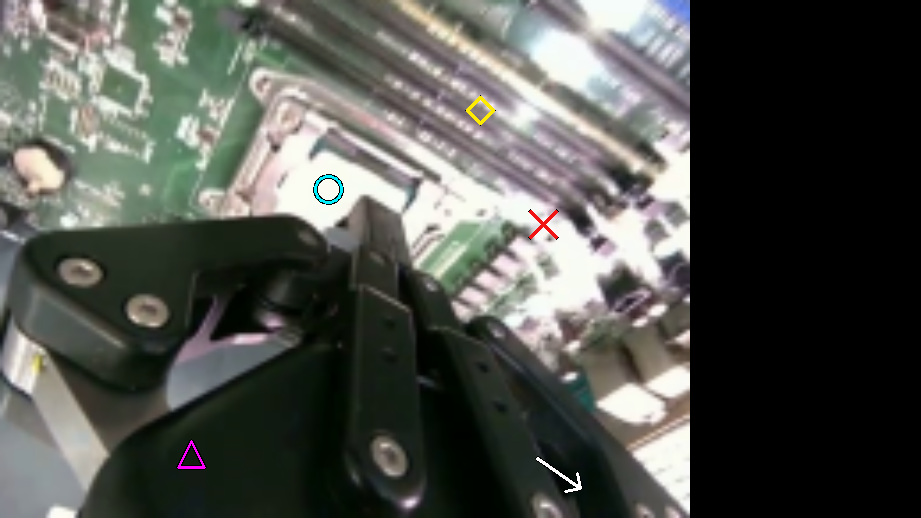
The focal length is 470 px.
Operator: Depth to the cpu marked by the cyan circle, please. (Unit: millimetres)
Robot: 180 millimetres
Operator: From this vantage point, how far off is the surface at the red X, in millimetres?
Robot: 190 millimetres
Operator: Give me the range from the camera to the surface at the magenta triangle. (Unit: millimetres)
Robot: 60 millimetres
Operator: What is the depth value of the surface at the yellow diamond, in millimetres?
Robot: 162 millimetres
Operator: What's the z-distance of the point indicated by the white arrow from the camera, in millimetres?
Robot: 93 millimetres
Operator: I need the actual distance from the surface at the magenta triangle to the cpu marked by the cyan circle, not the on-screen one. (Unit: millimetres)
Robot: 131 millimetres
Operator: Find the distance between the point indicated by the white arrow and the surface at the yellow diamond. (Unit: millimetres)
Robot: 118 millimetres
